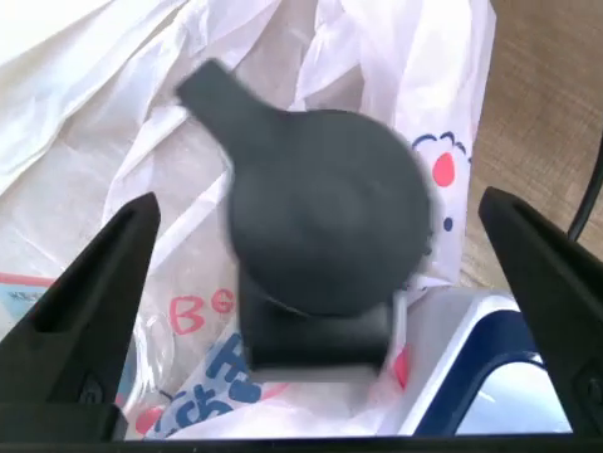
Can you tell how far the point at column 62, row 126 is from the camera?
1) 27 centimeters 2) 40 centimeters 3) 18 centimeters
=> 3
Looking at this photo, what's the depth of the point at column 103, row 47?
1) 12 centimeters 2) 18 centimeters 3) 8 centimeters
=> 2
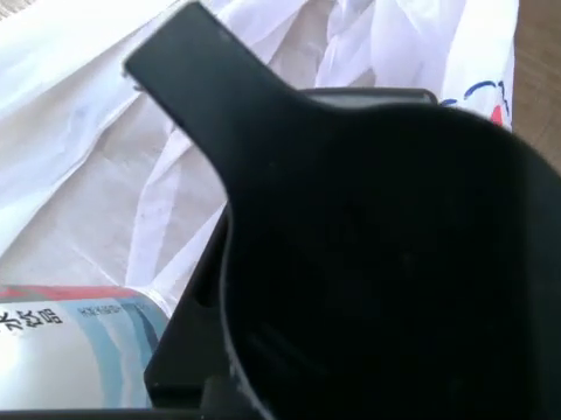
Can you tell how far the point at column 61, row 229 is from the camera?
1) 34 centimeters 2) 18 centimeters 3) 64 centimeters
=> 2
Looking at this photo, what's the depth of the point at column 152, row 191?
1) 18 centimeters 2) 12 centimeters 3) 28 centimeters 4) 7 centimeters
=> 1
